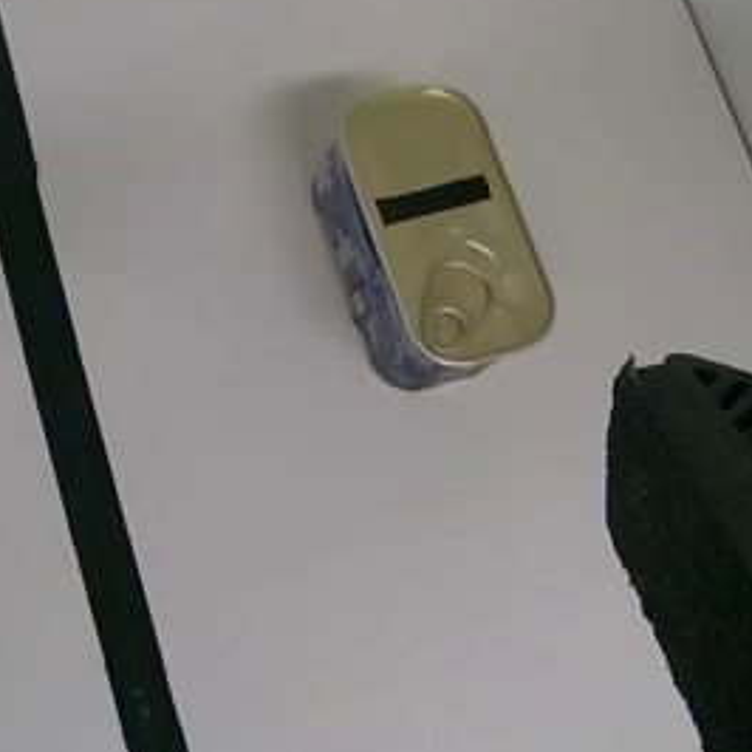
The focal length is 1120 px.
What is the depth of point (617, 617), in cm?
40.2
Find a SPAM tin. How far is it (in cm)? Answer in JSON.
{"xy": [450, 292], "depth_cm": 37.4}
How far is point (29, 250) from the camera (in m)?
0.387
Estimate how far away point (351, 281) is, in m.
0.403
